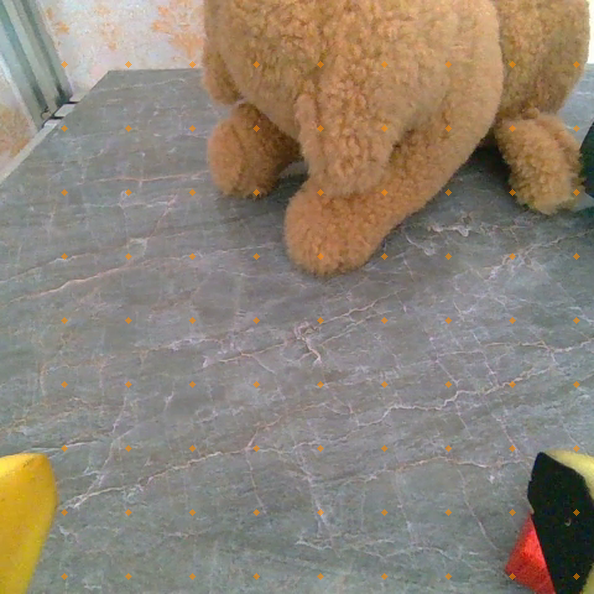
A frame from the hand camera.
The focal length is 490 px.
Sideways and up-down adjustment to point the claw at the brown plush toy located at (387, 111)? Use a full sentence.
The horizontal and vertical correction to target the brown plush toy located at (387, 111) is 3.7 cm to the right and 5.5 cm up.

